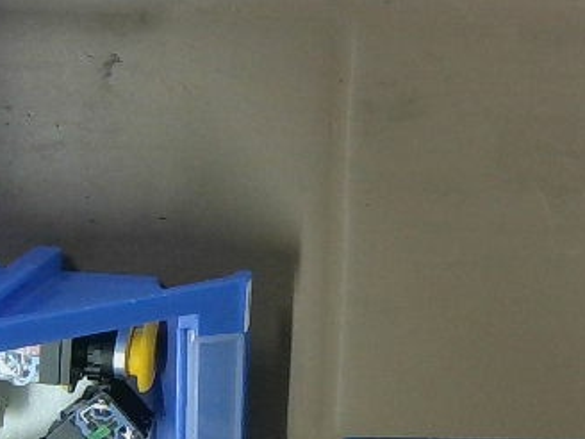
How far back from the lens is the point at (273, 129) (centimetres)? 43.1 cm
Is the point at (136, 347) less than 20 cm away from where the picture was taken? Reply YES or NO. NO
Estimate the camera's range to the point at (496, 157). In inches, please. 17.0 in
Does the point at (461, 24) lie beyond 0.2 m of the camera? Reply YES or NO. YES
